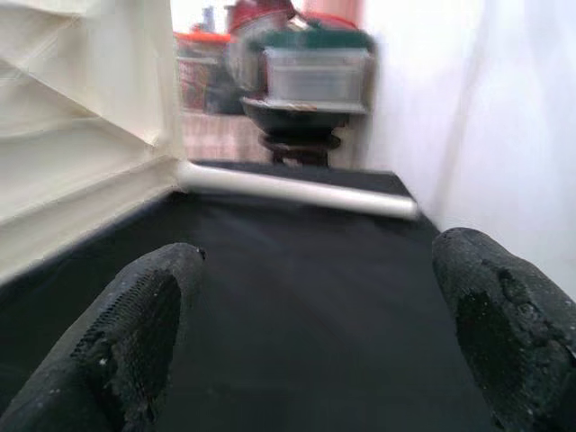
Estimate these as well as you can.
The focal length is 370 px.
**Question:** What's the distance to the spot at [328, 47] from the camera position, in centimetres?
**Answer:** 96.2 cm

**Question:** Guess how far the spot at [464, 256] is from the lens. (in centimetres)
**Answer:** 8.3 cm

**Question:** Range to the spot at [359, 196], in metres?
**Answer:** 0.541 m

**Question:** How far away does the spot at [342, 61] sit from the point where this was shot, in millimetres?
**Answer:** 964 mm

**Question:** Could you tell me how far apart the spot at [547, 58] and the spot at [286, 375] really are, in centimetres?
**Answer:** 35.3 cm

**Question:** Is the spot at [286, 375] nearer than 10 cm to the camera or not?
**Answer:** no

